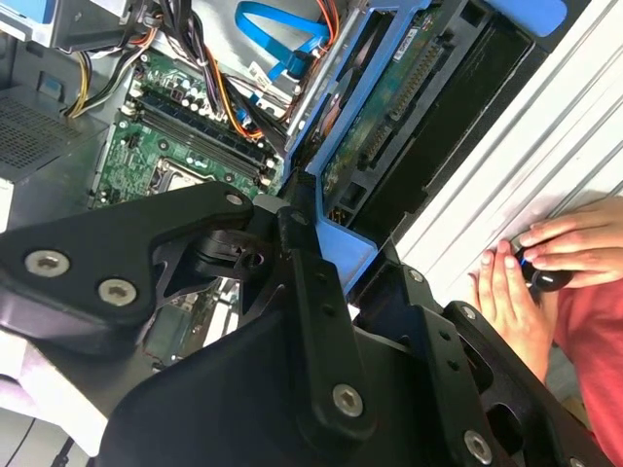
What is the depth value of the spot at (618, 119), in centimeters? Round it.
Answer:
approx. 40 centimeters
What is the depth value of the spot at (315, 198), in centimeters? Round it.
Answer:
approx. 14 centimeters
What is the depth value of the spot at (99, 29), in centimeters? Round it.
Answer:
approx. 27 centimeters
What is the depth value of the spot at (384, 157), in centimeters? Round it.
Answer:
approx. 13 centimeters
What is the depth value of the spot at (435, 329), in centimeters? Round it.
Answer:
approx. 10 centimeters
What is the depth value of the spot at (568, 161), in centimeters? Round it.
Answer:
approx. 42 centimeters
